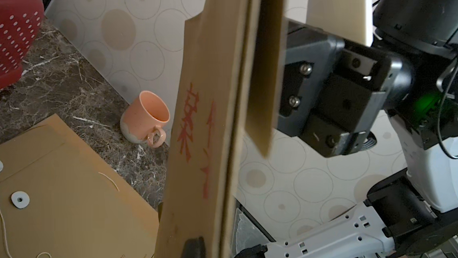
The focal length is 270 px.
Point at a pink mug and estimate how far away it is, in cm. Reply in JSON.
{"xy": [146, 118], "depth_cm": 59.7}
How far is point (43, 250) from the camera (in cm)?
36.7
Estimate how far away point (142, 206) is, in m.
0.53
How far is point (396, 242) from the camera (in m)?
0.41
